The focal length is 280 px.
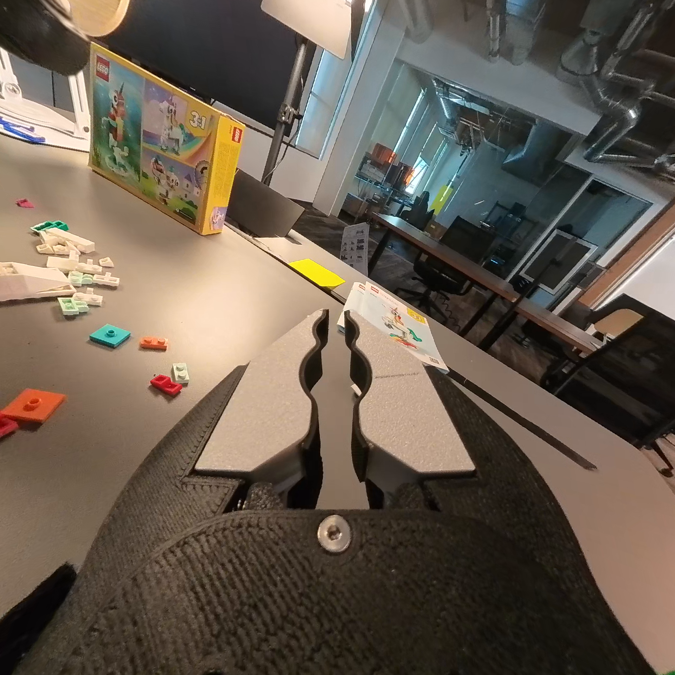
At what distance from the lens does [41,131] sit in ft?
1.369

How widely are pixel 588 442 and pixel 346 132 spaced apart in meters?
5.570

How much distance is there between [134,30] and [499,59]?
4.507m

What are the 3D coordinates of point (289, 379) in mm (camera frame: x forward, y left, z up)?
(91, 15, -13)

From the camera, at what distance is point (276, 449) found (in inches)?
2.70

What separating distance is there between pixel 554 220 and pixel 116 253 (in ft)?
21.011

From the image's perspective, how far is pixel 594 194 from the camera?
4.652 meters

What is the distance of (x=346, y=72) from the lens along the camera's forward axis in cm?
420.1

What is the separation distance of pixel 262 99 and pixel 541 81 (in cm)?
397.0

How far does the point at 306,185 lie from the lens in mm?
4866

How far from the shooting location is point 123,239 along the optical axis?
0.294m

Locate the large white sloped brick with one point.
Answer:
(29, 281)

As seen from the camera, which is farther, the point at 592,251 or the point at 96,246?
the point at 592,251

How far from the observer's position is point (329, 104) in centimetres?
431.4

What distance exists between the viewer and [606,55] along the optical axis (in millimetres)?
2971

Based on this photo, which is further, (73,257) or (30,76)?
(30,76)

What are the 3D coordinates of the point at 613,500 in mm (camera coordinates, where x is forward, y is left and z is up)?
(301, -293, -173)

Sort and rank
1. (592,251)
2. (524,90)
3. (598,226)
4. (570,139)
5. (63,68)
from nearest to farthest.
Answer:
(63,68) → (592,251) → (524,90) → (570,139) → (598,226)
